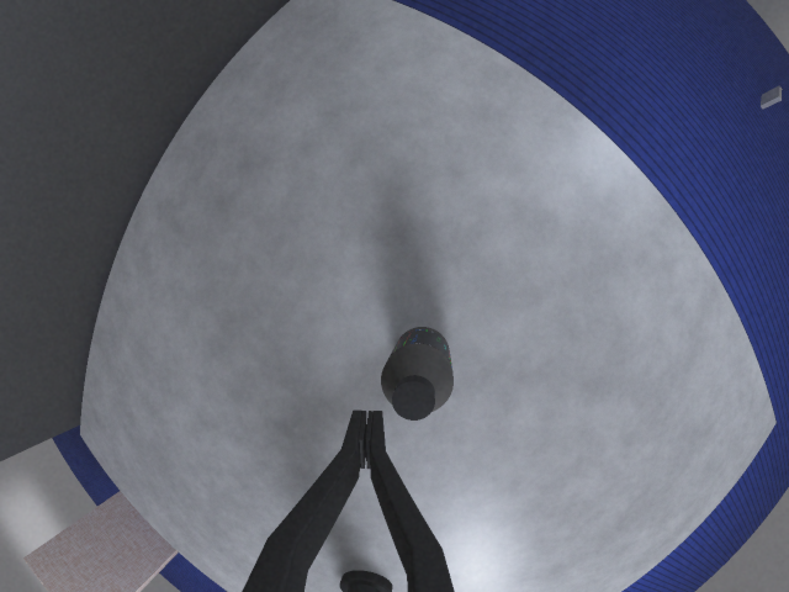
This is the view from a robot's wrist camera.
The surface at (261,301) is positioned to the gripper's left.
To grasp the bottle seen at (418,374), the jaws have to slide right.
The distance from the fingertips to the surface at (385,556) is 40.3 cm.
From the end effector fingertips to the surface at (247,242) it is 29.0 cm.
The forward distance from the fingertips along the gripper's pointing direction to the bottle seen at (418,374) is 7.4 cm.
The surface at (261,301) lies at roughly 35.1 cm from the camera.
